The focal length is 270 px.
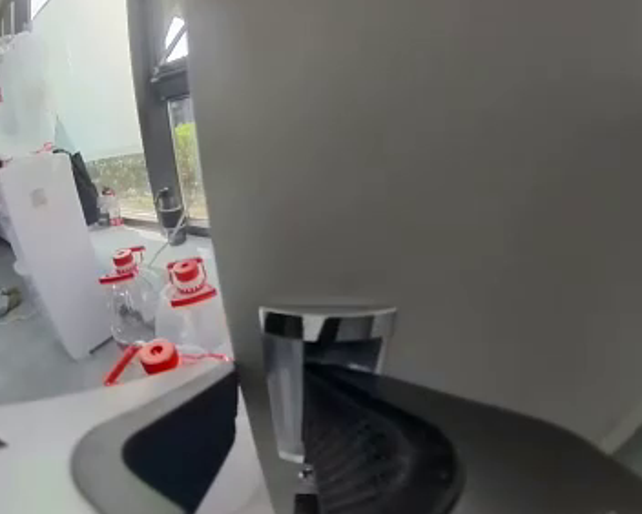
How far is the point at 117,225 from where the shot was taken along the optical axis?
122.4cm

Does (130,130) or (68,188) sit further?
(130,130)

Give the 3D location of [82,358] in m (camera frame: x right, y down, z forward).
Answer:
(-1.015, 0.480, 0.910)

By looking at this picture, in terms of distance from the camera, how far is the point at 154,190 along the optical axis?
3.531 ft

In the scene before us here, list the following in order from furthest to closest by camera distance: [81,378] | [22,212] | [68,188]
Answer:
[81,378] > [68,188] > [22,212]

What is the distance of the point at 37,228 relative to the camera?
25.73 inches

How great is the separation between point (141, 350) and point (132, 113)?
4.036ft

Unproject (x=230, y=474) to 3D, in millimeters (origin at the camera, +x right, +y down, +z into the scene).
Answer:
(-137, 376, 391)

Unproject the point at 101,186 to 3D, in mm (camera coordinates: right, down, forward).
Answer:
(-1312, -406, 1294)

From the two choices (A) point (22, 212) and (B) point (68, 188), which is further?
(B) point (68, 188)

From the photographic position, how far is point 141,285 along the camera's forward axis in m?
0.75

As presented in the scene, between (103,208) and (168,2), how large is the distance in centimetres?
111.2

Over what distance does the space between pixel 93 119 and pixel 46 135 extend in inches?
24.65

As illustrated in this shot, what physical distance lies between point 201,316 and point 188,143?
869 mm

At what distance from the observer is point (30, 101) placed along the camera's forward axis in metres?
0.55

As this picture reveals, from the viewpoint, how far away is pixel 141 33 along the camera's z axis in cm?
76.1

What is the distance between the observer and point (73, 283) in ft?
2.72

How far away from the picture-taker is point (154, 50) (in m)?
0.82

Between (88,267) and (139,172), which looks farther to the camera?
(139,172)

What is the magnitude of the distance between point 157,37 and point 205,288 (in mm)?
1087

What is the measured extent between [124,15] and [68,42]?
0.64 meters

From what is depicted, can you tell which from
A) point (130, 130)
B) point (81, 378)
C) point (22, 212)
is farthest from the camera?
point (130, 130)

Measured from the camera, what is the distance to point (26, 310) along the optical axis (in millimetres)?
1098
